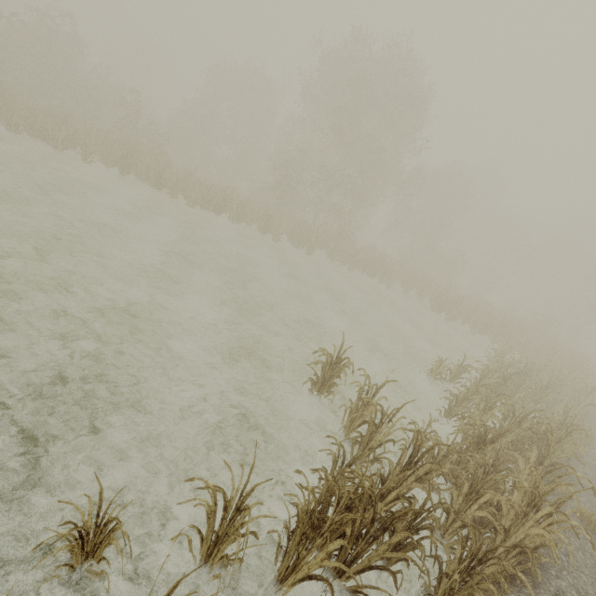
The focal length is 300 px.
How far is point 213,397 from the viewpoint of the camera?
218 inches

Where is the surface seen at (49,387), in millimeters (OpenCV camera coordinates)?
(-3644, 1319, 4375)

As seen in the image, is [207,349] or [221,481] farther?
[207,349]

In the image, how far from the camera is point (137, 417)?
452cm

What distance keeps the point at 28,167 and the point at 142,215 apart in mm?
5043

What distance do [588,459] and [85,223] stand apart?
16668 mm

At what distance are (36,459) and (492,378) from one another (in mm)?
11208

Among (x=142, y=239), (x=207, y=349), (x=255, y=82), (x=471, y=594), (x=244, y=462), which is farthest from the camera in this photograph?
(x=255, y=82)

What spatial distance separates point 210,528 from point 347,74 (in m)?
27.2

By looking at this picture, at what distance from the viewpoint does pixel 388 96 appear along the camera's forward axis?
21.1 m

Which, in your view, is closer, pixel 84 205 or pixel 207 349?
pixel 207 349

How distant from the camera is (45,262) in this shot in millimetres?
7191

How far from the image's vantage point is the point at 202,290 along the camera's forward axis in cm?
929

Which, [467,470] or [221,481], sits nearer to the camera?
[221,481]

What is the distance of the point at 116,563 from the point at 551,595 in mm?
5031

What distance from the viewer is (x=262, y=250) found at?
16453 millimetres

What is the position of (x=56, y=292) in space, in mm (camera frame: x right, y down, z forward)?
(-5138, -109, 6336)

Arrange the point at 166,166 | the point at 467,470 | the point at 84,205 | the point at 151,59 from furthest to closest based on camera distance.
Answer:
the point at 151,59 → the point at 166,166 → the point at 84,205 → the point at 467,470

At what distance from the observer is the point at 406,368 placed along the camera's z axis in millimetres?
10617

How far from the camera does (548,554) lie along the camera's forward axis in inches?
166

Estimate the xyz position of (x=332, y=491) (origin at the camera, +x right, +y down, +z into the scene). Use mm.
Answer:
(397, 2197, 3389)

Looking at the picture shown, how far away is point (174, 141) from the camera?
3216 cm
